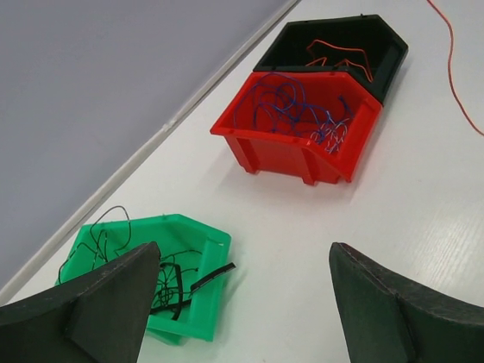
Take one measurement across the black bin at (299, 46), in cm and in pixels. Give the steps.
True span ≈ 18.1 cm
Opposite edges: (279, 33), (400, 64)
Span in the image = sqrt((400 - 279)^2 + (64 - 33)^2) = 125 px
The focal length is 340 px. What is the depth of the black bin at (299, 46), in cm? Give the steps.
Depth = focal length * true span / span in the image = 340 * 18.1 / 125 = 49.2 cm
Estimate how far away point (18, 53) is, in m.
0.433
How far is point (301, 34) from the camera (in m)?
0.507
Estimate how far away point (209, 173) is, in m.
0.502
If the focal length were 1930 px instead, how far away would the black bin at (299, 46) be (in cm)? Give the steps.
Depth = focal length * true span / span in the image = 1930 * 18.1 / 125 = 279.5 cm
